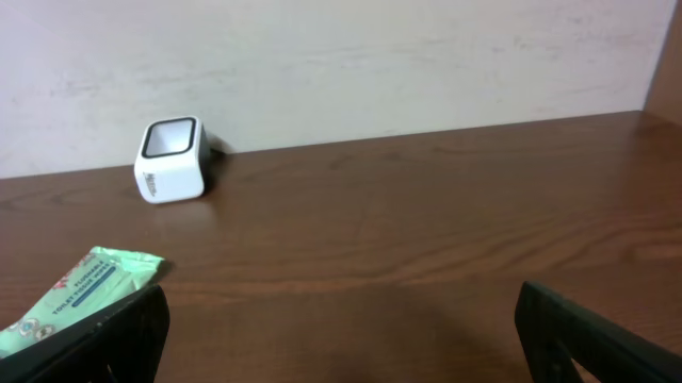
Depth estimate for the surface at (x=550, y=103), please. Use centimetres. 57.6 centimetres, roughly.
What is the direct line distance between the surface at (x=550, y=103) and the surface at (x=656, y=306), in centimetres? ~40.7 centimetres
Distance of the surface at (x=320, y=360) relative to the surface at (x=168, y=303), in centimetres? It's about 16.3 centimetres.
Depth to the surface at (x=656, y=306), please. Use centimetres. I'd say 26.3 centimetres.
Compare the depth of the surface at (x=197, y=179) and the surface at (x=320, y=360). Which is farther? The surface at (x=197, y=179) is more distant.
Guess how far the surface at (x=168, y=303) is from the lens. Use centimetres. About 32.6 centimetres from the camera.
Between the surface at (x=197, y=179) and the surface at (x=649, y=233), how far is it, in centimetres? The distance is about 51.6 centimetres.
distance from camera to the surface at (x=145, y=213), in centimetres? Close to 47.4 centimetres.
